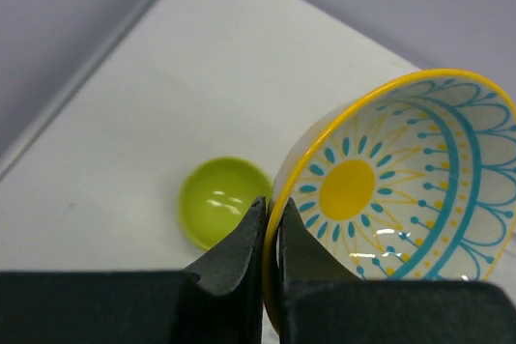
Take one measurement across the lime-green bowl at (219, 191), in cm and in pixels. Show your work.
Real size: about 11.3 cm
Edges: (182, 228), (252, 164)
Size in pixels = sqrt((252 - 182)^2 + (228 - 164)^2) = 95 px
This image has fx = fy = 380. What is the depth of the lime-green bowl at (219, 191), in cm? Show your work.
Depth = focal length * real size / size in pixels = 380 * 11.3 / 95 = 45.2 cm
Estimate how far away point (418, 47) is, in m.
0.640
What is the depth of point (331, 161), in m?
0.164
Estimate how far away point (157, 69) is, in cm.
55.3
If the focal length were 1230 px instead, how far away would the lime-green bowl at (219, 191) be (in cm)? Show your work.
Depth = focal length * real size / size in pixels = 1230 * 11.3 / 95 = 146.3 cm
